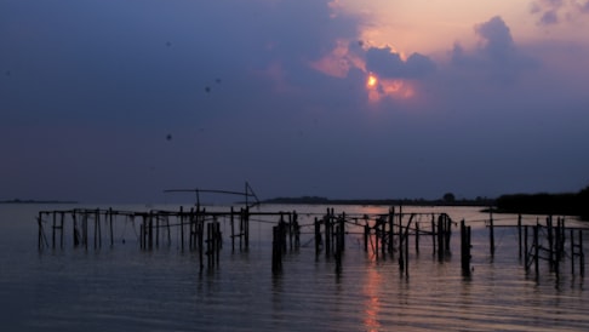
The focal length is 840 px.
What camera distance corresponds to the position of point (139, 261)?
3447cm

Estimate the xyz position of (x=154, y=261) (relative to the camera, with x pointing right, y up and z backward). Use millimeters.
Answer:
(-5864, -3994, -34560)

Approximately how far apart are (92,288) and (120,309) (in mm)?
5099

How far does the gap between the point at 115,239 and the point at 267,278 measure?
29890 mm

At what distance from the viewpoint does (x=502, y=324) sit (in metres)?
16.5

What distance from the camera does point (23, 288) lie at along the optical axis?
23.5 m

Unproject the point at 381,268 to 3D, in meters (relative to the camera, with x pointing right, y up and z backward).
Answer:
(3.12, -3.75, -30.92)

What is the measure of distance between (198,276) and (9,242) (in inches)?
1119

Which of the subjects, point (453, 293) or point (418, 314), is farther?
point (453, 293)

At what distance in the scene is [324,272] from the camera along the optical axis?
29.3 meters

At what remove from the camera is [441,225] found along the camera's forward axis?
3580cm

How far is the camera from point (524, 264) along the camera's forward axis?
32.2 m

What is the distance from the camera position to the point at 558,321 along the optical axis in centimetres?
1694

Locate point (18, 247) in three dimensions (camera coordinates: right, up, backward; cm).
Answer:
(-1540, -459, -4551)

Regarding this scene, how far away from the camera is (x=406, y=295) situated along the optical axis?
21778mm

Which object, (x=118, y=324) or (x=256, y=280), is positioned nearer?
(x=118, y=324)

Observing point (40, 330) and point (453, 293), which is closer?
point (40, 330)

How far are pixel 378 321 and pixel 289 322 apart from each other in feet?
5.83

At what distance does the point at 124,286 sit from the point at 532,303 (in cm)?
1120

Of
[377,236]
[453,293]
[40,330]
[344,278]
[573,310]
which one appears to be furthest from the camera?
[377,236]

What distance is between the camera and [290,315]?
17693 mm

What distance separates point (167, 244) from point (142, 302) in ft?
93.5

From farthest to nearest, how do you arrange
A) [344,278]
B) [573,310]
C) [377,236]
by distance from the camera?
[377,236] → [344,278] → [573,310]
